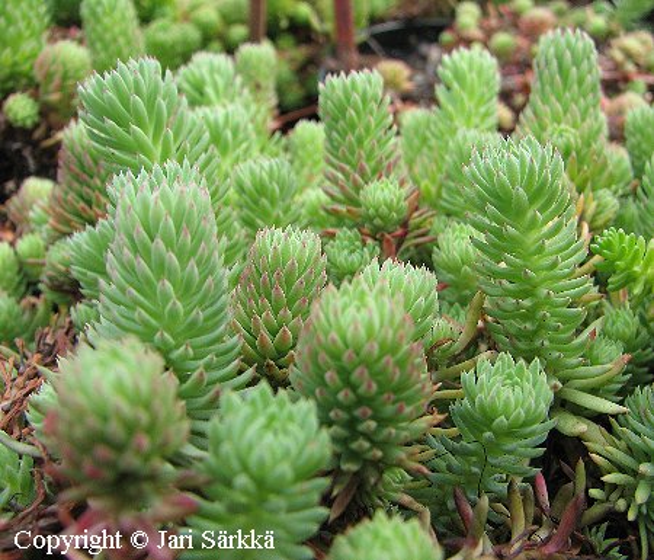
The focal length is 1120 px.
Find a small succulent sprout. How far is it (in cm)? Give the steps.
Position in the image: (170, 284)
Edge pixels: (144, 170), (205, 441)
Size in pixels = √((205 − 144)² + (441 − 170)²) = 278 px
True size ≈ 5.0 cm
Distance = focal length × true size / size in pixels = 1120 × 5.0 / 278 = 20.1 cm
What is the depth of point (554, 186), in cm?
22.3
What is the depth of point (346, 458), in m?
0.196
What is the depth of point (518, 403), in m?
0.208
